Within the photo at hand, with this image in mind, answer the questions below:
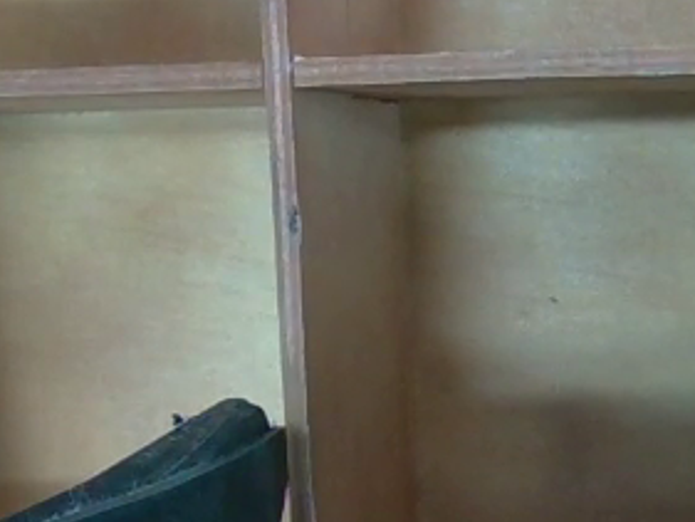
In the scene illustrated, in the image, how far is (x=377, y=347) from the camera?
16.3cm

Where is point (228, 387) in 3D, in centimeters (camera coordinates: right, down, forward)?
(-2.0, 2.2, 19.6)

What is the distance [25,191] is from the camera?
0.674 ft

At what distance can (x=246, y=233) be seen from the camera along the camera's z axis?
191 millimetres

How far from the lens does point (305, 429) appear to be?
0.138 m

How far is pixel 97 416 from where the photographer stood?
205 millimetres

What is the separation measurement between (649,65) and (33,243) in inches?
4.92

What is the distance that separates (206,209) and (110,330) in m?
0.030

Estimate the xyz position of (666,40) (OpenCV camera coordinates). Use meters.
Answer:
(0.050, -0.034, 0.162)

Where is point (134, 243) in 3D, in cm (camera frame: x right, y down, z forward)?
(-3.6, -0.3, 19.9)

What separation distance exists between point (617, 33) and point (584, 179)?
0.023 m

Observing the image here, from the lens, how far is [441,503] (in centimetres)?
18.3

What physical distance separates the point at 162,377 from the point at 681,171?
9.9cm

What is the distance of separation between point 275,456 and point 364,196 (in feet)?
0.131

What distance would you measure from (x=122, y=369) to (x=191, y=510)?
9.2 centimetres

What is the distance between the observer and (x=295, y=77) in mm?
133

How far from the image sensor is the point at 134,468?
0.118m

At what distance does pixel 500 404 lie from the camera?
0.178 m
